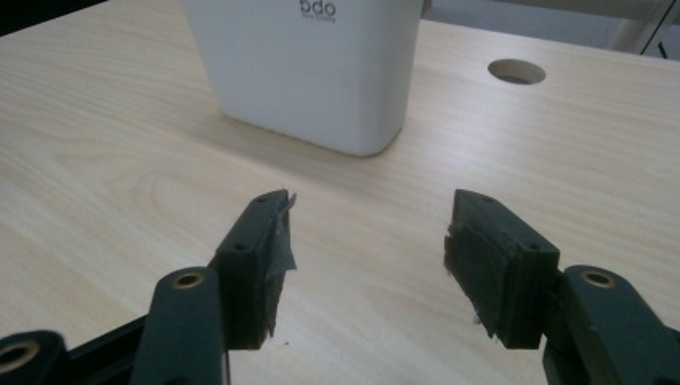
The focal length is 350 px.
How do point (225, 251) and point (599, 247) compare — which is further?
point (599, 247)

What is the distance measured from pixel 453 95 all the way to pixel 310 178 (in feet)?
0.492

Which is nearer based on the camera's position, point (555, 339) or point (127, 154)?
point (555, 339)

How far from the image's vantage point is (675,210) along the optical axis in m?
0.200

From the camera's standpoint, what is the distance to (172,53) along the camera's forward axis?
0.363 meters

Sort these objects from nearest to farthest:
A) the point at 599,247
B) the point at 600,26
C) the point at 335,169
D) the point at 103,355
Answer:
the point at 103,355, the point at 599,247, the point at 335,169, the point at 600,26

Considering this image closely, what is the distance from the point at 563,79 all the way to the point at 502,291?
30.8 centimetres

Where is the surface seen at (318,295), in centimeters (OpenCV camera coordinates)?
(-1.0, 5.1, 17.1)

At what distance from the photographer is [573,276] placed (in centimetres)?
6.7

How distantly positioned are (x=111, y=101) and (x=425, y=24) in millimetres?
330

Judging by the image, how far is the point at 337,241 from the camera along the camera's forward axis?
0.632 ft

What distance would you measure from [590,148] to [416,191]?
5.23 inches

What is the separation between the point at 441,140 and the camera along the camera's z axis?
25.1cm

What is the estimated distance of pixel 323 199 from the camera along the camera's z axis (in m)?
0.214

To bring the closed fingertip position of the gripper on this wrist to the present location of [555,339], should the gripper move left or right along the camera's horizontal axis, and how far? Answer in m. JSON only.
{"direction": "right", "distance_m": 0.034}

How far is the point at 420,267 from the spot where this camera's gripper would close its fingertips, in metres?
0.082

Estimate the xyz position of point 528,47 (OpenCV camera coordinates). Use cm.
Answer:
(19.1, -14.7, 35.0)

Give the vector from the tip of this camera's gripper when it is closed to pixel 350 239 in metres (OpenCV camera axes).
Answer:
(-0.003, 0.020, 0.081)

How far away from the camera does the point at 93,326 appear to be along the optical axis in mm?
163

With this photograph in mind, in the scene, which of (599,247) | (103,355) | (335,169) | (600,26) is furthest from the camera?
(600,26)

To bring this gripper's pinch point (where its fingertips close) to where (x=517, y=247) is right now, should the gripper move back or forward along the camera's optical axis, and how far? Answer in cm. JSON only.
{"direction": "back", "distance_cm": 4.1}

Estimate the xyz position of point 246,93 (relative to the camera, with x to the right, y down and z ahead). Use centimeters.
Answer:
(-6.7, -7.0, 24.9)

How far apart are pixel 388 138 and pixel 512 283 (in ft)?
0.571

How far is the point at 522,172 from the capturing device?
0.742 ft

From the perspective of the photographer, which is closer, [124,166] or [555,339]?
[555,339]

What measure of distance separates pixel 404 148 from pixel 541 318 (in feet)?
0.596

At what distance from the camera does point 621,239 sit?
18.8cm
